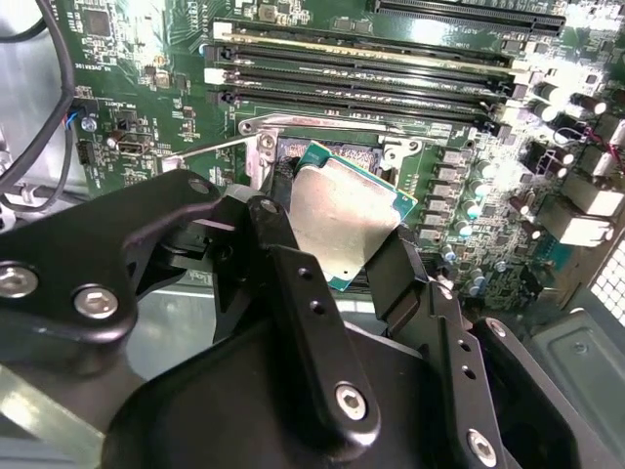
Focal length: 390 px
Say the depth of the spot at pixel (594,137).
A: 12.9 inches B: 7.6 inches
B
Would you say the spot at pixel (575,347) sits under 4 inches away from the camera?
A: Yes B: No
B
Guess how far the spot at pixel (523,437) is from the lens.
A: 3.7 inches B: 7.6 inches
A
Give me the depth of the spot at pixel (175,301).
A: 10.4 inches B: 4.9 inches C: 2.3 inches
A
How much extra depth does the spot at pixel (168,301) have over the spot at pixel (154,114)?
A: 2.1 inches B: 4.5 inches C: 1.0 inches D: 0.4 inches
A
